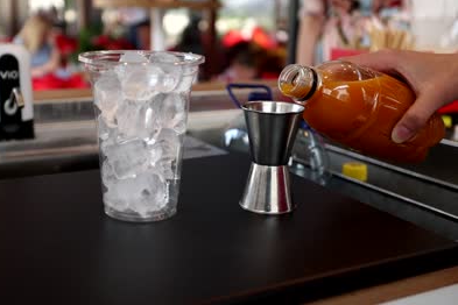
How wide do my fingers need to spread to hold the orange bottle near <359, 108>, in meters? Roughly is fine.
0.06 meters

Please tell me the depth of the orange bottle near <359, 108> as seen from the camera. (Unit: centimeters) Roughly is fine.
69 centimeters

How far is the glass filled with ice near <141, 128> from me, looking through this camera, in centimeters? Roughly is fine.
65 centimeters

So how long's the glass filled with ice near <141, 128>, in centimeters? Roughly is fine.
13 centimeters

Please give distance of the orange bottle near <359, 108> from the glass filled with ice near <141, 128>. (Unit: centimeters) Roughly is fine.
17 centimeters

